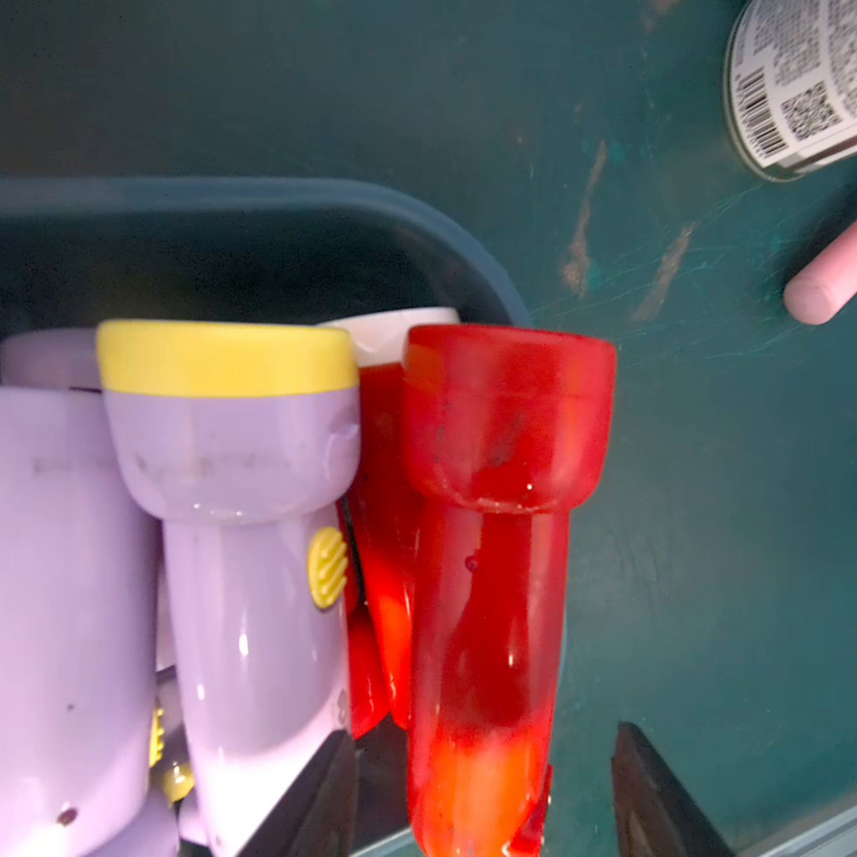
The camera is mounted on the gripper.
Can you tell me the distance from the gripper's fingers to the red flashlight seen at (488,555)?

3.1 cm.

